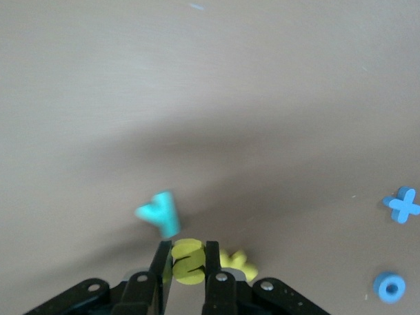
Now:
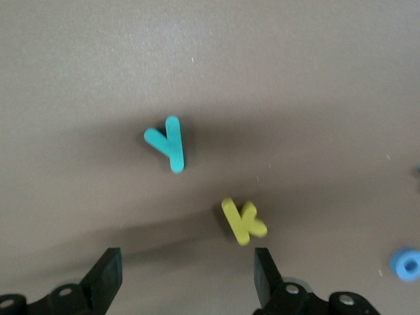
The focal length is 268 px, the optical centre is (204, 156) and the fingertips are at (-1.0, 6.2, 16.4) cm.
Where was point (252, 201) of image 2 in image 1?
[243, 249]
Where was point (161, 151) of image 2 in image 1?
[153, 222]
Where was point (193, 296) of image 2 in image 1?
out of view
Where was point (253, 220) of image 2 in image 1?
[244, 264]
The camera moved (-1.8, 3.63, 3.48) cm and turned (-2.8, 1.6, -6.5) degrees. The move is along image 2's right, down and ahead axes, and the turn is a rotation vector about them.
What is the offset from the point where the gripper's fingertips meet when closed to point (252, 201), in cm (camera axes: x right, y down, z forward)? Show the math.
In image 1: (243, 249)
Lens distortion: small
Without the rotation = (243, 249) rotated by (2.8, -1.6, 6.5) degrees = (225, 238)
Shift in y = 238 - 201 = 37 px
Pixels from centre = 238 - 156 = 82 px
Depth = (focal length * move down - pixels from centre * move ahead) / shift = (268 * 3.63 - 82 * 3.48) / 37 = (972.84 - 285.36) / 37 = 687.48 / 37 = 18.6 cm
Right of the camera = (x - centre x) * depth / focal length = (252 - 204) * 18.6 / 268 = 3.3 cm
Down from the camera = (y - centre y) * depth / focal length = (201 - 156) * 18.6 / 268 = 3.1 cm
Offset = (right, down, depth) - fingertips = (3.3, 3.1, 18.6) - (-1.0, 6.2, 16.4) = (4.3, -3.1, 2.2) cm
Between the fingers? no
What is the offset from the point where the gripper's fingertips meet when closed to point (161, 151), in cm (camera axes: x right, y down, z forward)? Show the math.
In image 1: (153, 222)
Lens distortion: small
Without the rotation = (153, 222) rotated by (2.8, -1.6, 6.5) degrees = (139, 202)
Shift in y = 202 - 151 = 51 px
Pixels from centre = 202 - 156 = 46 px
Depth = (focal length * move down - pixels from centre * move ahead) / shift = (268 * 3.63 - 46 * 3.48) / 51 = (972.84 - 160.08) / 51 = 812.76 / 51 = 15.9 cm
Right of the camera = (x - centre x) * depth / focal length = (161 - 204) * 15.9 / 268 = -2.6 cm
Down from the camera = (y - centre y) * depth / focal length = (151 - 156) * 15.9 / 268 = -0.3 cm
Offset = (right, down, depth) - fingertips = (-2.6, -0.3, 15.9) - (-1.0, 6.2, 16.4) = (-1.6, -6.5, -0.5) cm
Between the fingers? no
